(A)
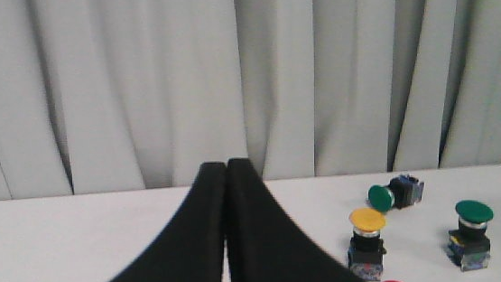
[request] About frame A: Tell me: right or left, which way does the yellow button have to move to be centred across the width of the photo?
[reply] Left.
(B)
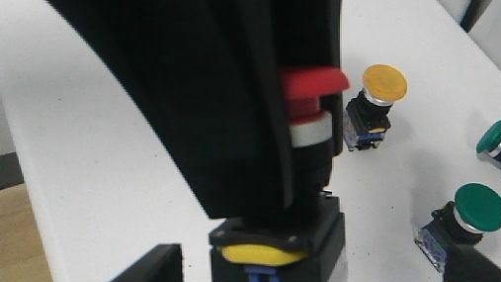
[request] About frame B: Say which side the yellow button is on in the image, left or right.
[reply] Right.
